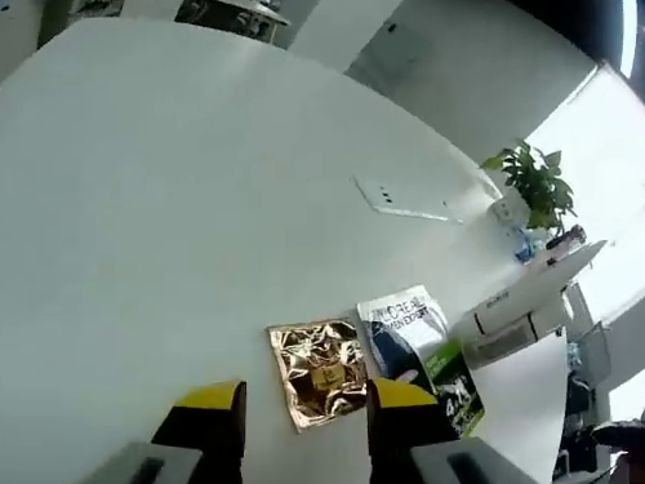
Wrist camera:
> What depth would a depth sensor at the camera report for the point at (374, 338)? Give it in cm.
17.9 centimeters
> Please tell me the depth of the white table at pixel (134, 214) as seen from the camera. Give it in cm.
13.7 centimeters
> Okay, the point at (386, 312) versus the gold foil sachet at pixel (321, 373): which one's closer to the camera?
the gold foil sachet at pixel (321, 373)
> distance from camera to the point at (207, 280)? Give it in cm.
14.2 centimeters
> Estimate how far from the lens the point at (329, 164) is. Give it in cm.
30.0 centimeters
> Looking at this photo, what's the depth of the point at (414, 322)? Give it in cm.
21.3 centimeters
> what is distance between the gold foil sachet at pixel (321, 373) and the white table at pixel (134, 214)
Give it in cm.
14.8 centimeters
